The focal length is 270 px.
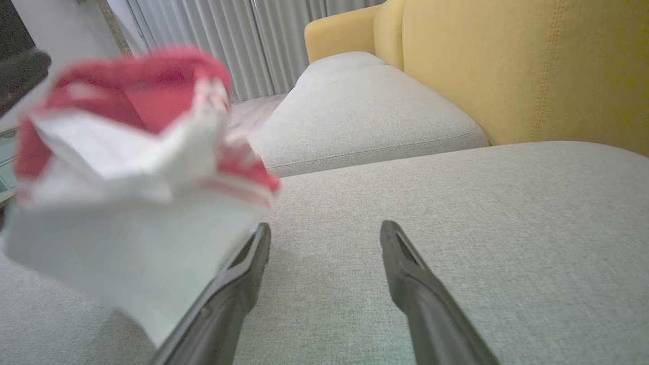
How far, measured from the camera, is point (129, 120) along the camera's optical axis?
0.193 m

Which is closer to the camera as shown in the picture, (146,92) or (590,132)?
(146,92)

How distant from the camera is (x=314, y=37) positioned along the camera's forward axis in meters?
2.588

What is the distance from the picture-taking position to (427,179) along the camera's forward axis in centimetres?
31.7

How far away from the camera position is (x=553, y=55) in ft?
1.377

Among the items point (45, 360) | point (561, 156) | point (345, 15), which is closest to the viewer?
point (45, 360)

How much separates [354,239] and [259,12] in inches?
145.23

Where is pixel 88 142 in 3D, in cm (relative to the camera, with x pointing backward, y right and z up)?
(-14.7, -12.9, 2.2)

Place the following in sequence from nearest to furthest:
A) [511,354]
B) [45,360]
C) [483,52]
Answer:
1. [511,354]
2. [45,360]
3. [483,52]

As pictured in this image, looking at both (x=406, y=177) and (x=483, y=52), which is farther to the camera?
(x=483, y=52)

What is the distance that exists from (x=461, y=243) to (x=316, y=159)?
0.383 meters

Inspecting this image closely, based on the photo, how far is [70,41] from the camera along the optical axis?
2.421m

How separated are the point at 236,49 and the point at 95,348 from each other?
3.797 m

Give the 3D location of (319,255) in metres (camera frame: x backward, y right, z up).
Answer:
(-0.228, -0.004, -0.062)

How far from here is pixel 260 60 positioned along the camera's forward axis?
3.487 metres

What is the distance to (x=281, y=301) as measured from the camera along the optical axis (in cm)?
19.2

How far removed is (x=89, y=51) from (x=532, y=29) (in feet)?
11.446

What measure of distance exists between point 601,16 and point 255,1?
3.551 metres

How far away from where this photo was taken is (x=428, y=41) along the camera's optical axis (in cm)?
96.6

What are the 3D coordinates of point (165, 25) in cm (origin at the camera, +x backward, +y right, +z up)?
(-335.3, -189.0, 187.1)

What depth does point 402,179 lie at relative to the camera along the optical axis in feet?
1.079

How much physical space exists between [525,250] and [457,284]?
64 millimetres

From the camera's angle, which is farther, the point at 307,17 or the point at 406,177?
the point at 307,17
